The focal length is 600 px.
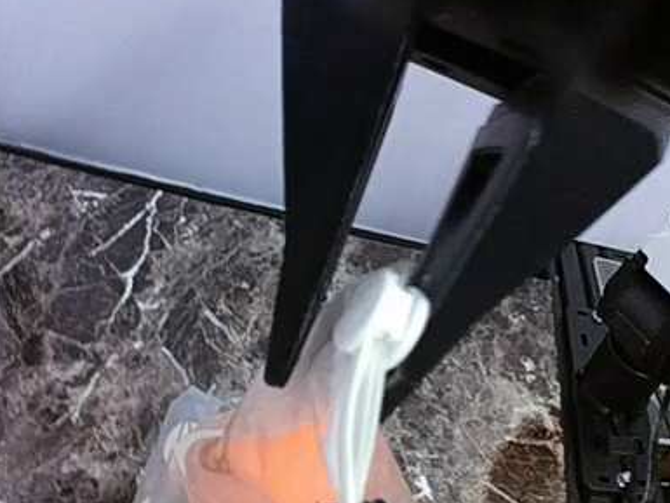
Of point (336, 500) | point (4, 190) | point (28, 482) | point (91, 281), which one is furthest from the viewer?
point (4, 190)

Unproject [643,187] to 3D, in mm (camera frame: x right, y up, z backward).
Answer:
(334, 65, -587)

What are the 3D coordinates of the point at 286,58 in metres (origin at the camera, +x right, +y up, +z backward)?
(-0.007, 0.029, -0.086)

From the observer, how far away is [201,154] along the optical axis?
65.3 cm

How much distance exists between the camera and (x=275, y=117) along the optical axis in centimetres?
60.9

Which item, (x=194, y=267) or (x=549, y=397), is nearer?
(x=549, y=397)

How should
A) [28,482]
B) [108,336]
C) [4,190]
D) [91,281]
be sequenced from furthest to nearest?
[4,190] > [91,281] > [108,336] > [28,482]

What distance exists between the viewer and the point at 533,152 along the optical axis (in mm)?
86

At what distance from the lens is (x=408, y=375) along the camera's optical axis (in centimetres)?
10.9

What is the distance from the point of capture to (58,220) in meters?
0.543

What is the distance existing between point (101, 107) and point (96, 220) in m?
0.164

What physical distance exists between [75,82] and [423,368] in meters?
0.640

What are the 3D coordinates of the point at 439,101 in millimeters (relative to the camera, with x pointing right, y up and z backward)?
(103, 147, -570)

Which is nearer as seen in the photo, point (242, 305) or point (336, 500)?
point (336, 500)

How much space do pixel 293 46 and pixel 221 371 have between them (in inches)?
15.36

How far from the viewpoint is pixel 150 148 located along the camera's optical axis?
66.1 cm

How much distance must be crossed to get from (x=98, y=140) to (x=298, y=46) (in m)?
0.653

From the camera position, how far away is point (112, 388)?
417mm

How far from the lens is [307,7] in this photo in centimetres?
8.1

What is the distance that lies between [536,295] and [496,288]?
0.496 metres

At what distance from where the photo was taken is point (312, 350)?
116mm

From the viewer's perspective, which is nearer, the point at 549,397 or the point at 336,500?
the point at 336,500

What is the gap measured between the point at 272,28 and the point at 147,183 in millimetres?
208
